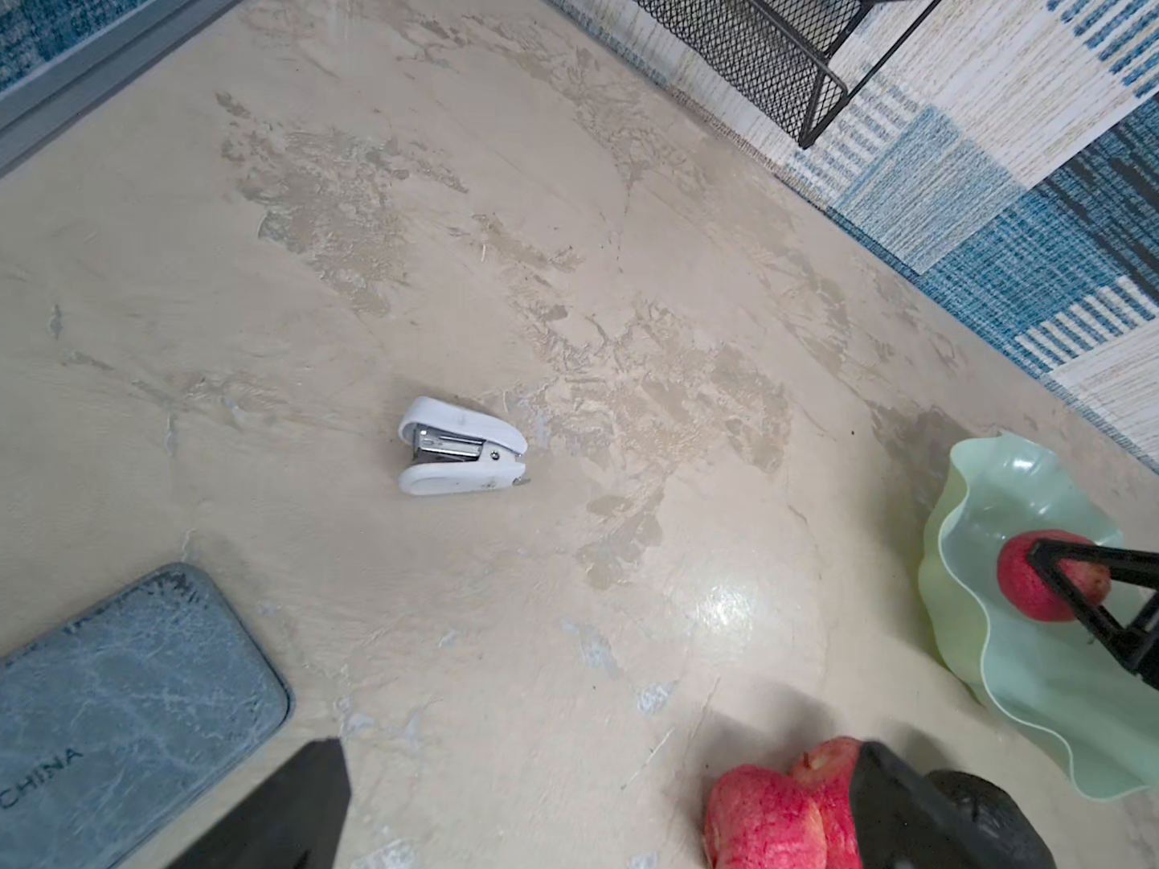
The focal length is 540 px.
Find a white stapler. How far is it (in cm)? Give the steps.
Location: (471, 450)
Endpoints: (411, 446), (526, 444)
Size in the image = √((526 - 411)² + (446 - 444)²) = 115 px
Actual size ≈ 5.5 cm
Depth = focal length × actual size / size in the image = 540 × 5.5 / 115 = 25.8 cm
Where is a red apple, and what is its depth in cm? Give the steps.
Location: (765, 849)
Endpoints: (704, 842), (824, 842)
Size in the image = 824 - 704 = 120 px
Actual size ≈ 5.1 cm
Depth = focal length × actual size / size in the image = 540 × 5.1 / 120 = 22.9 cm
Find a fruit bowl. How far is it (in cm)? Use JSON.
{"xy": [1034, 668], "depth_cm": 41.2}
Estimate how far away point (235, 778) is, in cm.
19.8
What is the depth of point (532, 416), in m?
0.31
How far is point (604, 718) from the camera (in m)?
0.27
